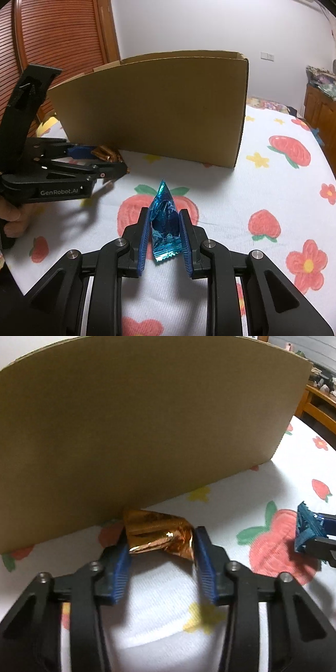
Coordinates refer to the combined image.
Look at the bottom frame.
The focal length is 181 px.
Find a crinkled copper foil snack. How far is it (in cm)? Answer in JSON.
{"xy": [159, 535], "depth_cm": 11.0}
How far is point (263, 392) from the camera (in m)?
0.09
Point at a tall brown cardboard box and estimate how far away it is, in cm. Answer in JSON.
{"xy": [119, 431], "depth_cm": 7.8}
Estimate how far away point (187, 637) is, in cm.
8.2
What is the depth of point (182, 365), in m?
0.06
